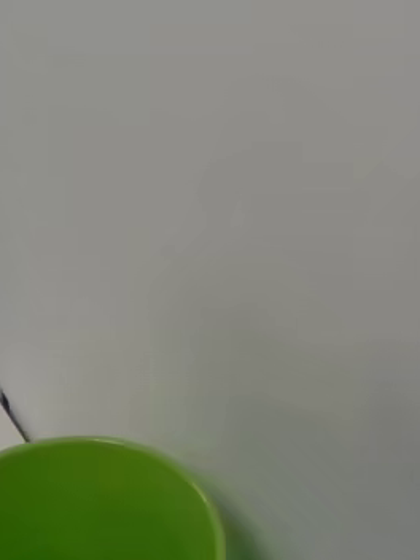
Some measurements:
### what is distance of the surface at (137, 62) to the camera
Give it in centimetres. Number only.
32.0

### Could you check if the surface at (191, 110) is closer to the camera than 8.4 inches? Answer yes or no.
no

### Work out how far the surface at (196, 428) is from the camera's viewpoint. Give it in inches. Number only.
14.7

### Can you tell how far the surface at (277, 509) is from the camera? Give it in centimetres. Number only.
32.3

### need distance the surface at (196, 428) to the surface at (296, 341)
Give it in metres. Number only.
0.128

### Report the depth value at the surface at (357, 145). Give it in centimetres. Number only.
21.3

